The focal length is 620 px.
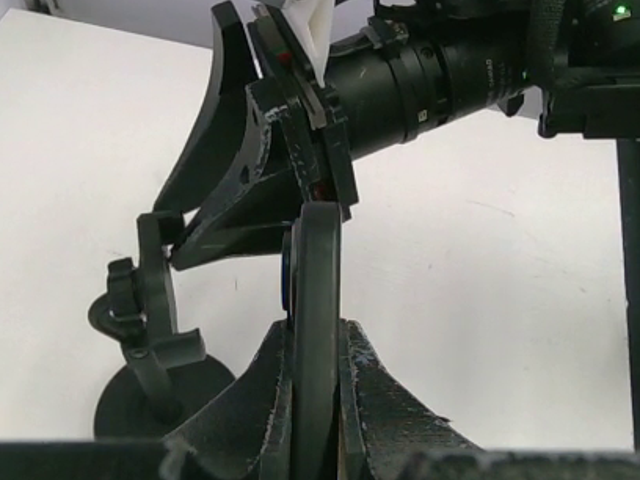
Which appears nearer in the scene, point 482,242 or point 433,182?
point 482,242

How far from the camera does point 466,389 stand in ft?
1.615

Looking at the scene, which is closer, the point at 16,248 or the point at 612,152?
the point at 16,248

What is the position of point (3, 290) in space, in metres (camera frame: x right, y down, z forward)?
(-0.261, 0.042, 0.507)

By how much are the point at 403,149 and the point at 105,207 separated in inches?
11.67

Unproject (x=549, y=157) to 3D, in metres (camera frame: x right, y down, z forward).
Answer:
(0.242, -0.086, 0.647)

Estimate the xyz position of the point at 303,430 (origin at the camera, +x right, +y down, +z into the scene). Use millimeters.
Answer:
(-3, 31, 98)

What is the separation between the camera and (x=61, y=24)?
701 millimetres

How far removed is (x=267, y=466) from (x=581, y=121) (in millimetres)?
258

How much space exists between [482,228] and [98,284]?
352 mm

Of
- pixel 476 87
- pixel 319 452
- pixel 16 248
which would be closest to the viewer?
pixel 319 452

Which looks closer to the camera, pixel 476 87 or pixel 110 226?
pixel 476 87

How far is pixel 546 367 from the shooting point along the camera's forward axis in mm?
508

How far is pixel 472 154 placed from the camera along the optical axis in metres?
0.639

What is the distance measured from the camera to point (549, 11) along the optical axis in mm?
257

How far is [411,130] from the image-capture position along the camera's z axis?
295mm

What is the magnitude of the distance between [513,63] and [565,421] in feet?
1.045

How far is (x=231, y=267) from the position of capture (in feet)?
1.766

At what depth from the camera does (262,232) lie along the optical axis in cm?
31.7

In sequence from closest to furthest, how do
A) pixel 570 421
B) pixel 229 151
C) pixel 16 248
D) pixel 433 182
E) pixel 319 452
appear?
pixel 319 452
pixel 229 151
pixel 570 421
pixel 16 248
pixel 433 182

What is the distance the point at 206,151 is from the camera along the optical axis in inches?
12.25

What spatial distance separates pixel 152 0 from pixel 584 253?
21.81 inches

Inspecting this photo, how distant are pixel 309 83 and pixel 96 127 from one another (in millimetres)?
424
